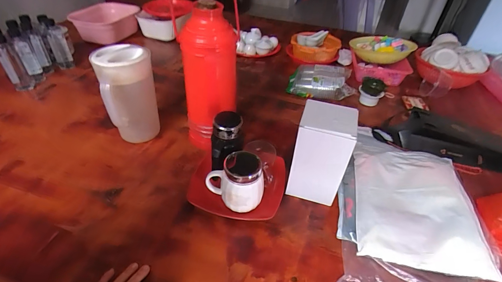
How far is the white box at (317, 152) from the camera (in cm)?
60.0
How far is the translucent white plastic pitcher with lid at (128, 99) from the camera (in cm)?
69.1
